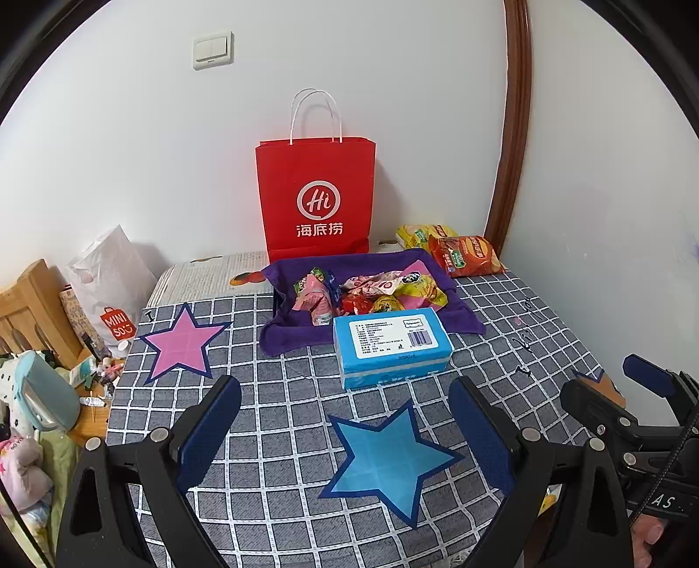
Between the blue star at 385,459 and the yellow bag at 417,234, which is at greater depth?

The yellow bag

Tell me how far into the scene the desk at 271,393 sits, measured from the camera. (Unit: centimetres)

~34.3 cm

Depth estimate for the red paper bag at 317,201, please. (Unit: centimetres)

~49.5 cm

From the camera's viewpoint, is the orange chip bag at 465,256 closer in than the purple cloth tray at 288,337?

No

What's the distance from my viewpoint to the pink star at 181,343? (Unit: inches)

~15.8 in

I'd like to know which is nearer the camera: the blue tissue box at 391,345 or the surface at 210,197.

The blue tissue box at 391,345

